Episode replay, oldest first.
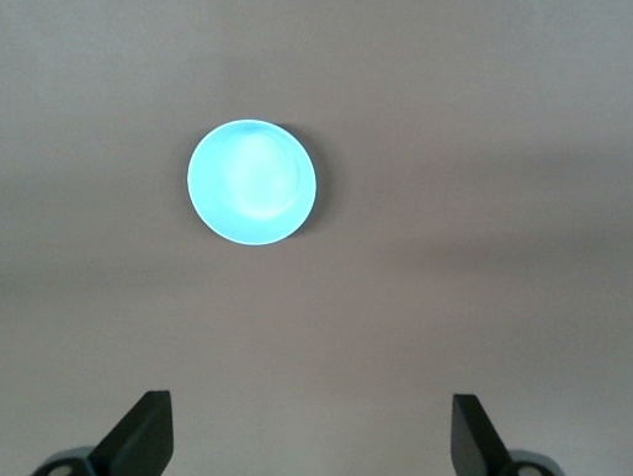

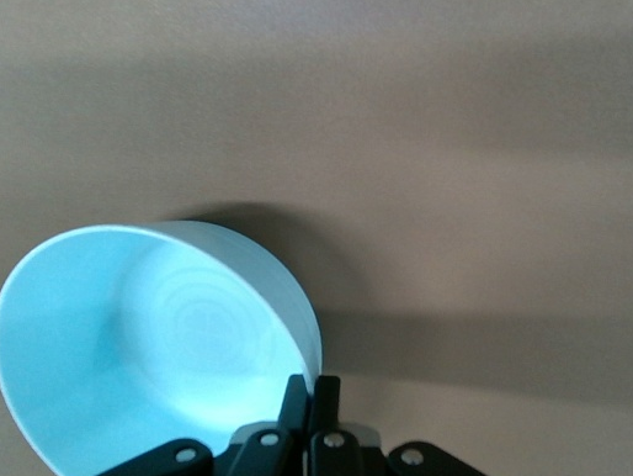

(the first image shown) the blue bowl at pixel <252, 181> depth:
495 millimetres.
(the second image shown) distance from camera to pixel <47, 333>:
177 millimetres.
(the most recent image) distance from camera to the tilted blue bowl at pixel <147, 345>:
202 millimetres.
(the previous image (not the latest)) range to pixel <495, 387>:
563 millimetres.
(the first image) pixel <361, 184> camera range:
495 millimetres.
